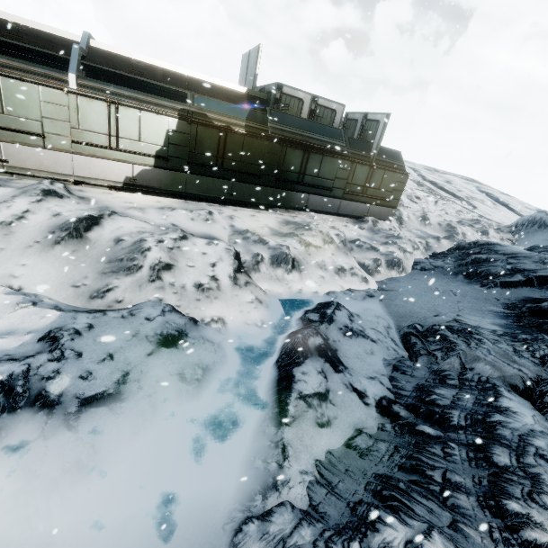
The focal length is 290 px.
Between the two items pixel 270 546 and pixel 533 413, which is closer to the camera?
pixel 270 546

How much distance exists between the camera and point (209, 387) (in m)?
4.91

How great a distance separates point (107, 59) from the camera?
10660 mm

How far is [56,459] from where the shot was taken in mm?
3504

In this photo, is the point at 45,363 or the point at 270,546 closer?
the point at 270,546

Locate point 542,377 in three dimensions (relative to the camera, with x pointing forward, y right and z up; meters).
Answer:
(4.98, 4.74, -1.83)

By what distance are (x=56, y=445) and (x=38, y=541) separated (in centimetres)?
93

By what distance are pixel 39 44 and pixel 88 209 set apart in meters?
6.63

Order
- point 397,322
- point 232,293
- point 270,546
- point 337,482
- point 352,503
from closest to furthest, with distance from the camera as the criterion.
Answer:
point 270,546 < point 352,503 < point 337,482 < point 232,293 < point 397,322

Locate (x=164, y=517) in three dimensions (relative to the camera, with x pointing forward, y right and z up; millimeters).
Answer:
(3266, -1229, -2739)

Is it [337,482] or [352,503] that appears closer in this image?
[352,503]

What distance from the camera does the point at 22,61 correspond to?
873 centimetres

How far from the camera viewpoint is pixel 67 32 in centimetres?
1047

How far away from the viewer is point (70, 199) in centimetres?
821

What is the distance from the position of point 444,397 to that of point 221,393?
374 centimetres

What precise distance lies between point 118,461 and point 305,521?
7.87 ft

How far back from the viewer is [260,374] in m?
5.54

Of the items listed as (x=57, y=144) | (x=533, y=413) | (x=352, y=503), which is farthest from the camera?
(x=57, y=144)

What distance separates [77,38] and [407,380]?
1530 cm

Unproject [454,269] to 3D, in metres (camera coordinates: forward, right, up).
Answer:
(11.08, 7.06, 0.18)

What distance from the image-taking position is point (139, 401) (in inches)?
171

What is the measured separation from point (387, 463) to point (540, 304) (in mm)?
7510

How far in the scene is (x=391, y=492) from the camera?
10.7ft
